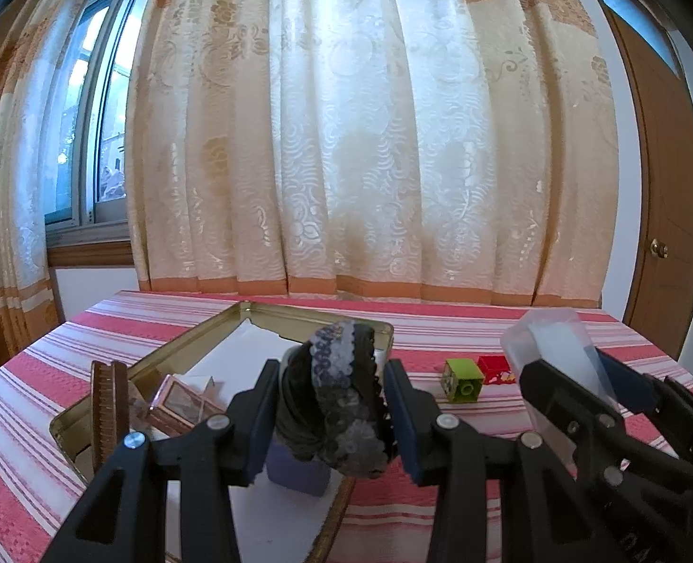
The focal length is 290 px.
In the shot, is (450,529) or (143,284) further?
(143,284)

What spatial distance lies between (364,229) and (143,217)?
17.35 inches

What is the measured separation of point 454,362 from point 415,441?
0.229m

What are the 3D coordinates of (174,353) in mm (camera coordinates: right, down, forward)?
(-169, 70, 241)

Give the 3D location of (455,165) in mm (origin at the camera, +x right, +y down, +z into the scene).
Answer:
(192, -203, 452)

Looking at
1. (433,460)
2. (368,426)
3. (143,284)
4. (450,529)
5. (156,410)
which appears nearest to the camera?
(450,529)

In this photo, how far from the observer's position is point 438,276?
1.727ft

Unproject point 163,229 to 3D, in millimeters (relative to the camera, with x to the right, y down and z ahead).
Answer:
(-352, -104, 473)

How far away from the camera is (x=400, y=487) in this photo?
0.535 ft

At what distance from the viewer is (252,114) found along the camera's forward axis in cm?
40.9

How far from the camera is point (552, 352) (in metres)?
0.100

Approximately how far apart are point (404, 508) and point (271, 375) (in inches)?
5.49

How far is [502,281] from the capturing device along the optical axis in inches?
20.69

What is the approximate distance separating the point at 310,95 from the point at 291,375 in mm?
463

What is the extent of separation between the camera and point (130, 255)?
1.792 ft

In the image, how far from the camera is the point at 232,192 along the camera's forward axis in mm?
455

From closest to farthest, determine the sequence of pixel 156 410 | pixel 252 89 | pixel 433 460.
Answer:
pixel 433 460 < pixel 156 410 < pixel 252 89

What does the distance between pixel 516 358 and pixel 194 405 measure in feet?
0.644

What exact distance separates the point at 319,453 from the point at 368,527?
0.096m

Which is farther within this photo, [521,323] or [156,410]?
[156,410]

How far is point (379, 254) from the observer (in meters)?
0.501

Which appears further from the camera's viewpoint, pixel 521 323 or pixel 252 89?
pixel 252 89

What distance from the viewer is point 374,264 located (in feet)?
1.672
